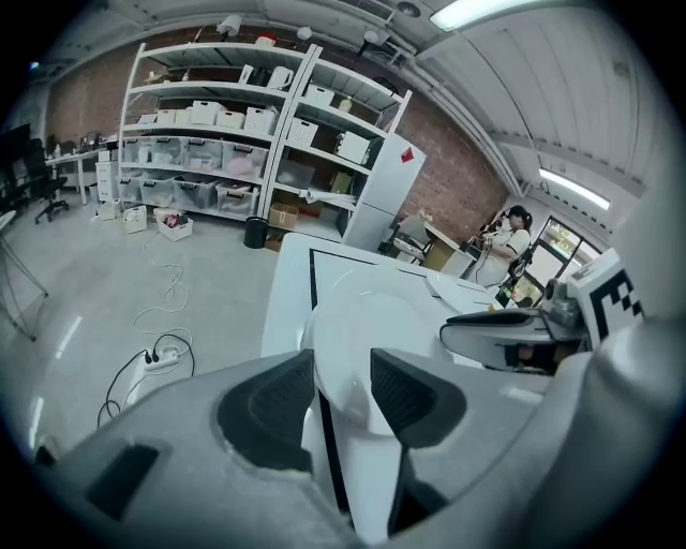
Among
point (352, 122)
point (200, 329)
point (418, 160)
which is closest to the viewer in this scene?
point (200, 329)

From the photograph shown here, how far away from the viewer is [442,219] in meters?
2.840

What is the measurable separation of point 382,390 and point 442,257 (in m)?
2.038

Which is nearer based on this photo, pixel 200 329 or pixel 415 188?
pixel 200 329

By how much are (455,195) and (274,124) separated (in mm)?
3124

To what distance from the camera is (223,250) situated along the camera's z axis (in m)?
1.282

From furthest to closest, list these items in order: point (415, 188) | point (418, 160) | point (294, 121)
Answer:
point (415, 188) → point (418, 160) → point (294, 121)

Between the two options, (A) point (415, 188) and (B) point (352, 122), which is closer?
(B) point (352, 122)

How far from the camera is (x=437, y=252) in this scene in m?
1.811

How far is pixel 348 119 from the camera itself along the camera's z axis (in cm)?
119.1

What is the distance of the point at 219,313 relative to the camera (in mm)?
870

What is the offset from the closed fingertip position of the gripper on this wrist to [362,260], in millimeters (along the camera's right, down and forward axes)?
(33, -71, 211)

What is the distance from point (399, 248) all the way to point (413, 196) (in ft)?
4.190

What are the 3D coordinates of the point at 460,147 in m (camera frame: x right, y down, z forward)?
(2.017, -2.084, 2.007)

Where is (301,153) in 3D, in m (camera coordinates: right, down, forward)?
(-0.509, -1.439, 1.742)

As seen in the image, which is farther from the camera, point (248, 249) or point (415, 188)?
point (415, 188)

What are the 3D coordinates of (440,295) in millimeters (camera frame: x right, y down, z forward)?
(205, 56, 308)

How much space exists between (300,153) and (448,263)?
7.308ft

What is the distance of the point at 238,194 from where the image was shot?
131.8cm

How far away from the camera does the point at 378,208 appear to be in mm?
1845

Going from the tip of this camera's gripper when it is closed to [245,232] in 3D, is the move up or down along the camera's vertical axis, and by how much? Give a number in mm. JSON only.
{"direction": "up", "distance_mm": 409}

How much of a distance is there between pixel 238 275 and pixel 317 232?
103.5 cm

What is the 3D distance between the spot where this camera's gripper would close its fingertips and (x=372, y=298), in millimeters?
48

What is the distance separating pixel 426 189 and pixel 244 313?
3009 millimetres

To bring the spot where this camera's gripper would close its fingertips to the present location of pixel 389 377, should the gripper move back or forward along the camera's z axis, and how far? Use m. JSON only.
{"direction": "back", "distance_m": 0.034}

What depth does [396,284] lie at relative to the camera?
6.03 inches

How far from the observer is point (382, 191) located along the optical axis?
171.7 cm
